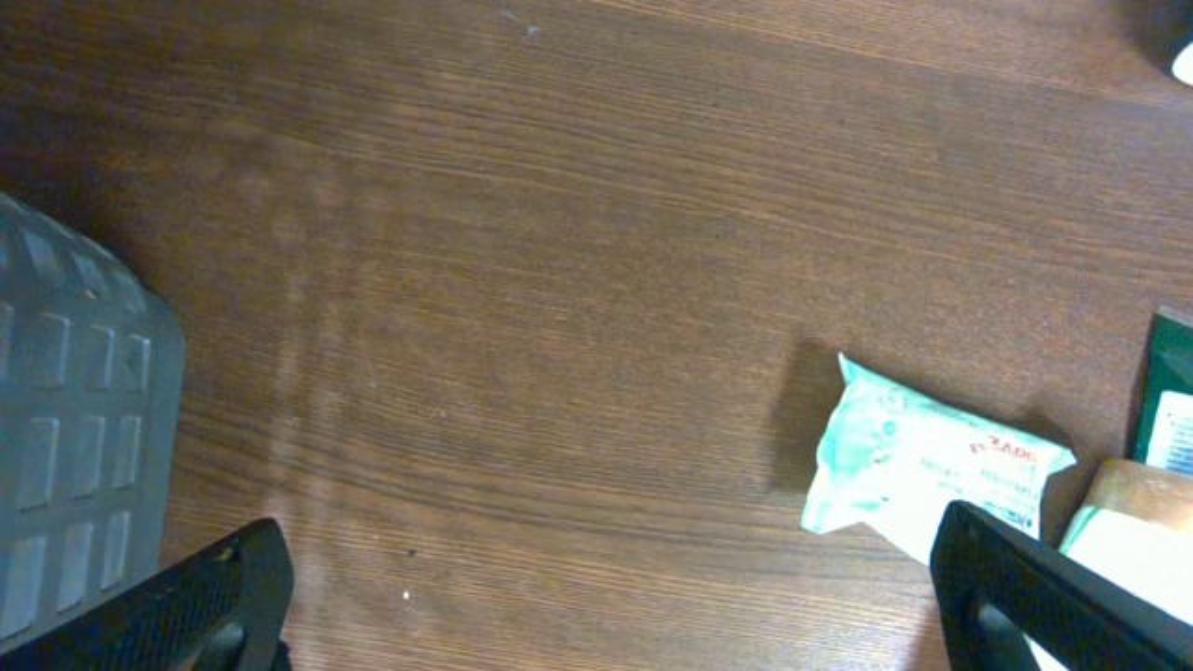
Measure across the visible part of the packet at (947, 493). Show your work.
Physical size ≈ 10.3 cm
Edge pixels: (821, 441), (1036, 531)
Size in pixels = √((1036 − 821)² + (531 − 441)²) = 233 px
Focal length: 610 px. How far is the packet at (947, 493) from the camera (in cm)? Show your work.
Depth = focal length × physical size ÷ size in pixels = 610 × 10.3 ÷ 233 = 27.0 cm
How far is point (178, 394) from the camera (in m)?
0.283
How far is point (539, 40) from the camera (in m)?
0.321
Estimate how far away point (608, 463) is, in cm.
29.3
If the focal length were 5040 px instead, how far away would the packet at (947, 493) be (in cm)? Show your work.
Depth = focal length × physical size ÷ size in pixels = 5040 × 10.3 ÷ 233 = 222.8 cm
